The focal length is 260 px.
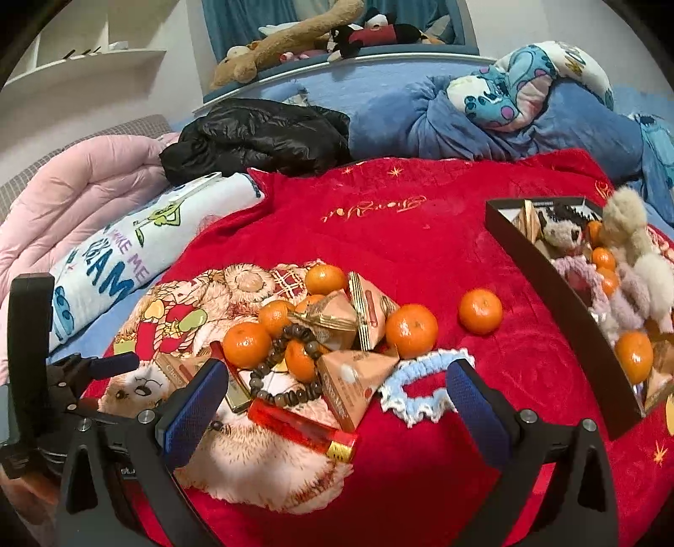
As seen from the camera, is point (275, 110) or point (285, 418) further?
point (275, 110)

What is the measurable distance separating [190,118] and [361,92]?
39.50 inches

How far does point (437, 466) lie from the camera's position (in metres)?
0.117

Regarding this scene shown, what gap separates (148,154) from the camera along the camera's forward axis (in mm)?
791

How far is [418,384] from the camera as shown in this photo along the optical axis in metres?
0.167

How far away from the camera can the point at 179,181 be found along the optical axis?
83.2 cm

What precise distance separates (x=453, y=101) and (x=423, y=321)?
66.2 cm

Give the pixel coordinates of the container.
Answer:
[560,303]

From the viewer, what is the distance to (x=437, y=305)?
224 mm

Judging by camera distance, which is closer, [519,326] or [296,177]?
[519,326]

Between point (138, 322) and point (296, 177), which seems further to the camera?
point (296, 177)

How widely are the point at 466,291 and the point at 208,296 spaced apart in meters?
0.292

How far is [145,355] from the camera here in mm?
222

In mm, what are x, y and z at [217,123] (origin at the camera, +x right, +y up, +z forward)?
(-367, 503, 628)

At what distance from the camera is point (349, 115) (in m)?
1.048

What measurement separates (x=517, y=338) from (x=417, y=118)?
25.78 inches

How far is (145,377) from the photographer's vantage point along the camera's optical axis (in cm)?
20.4

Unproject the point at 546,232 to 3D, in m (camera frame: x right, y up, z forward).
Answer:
(0.253, 0.064, 0.231)
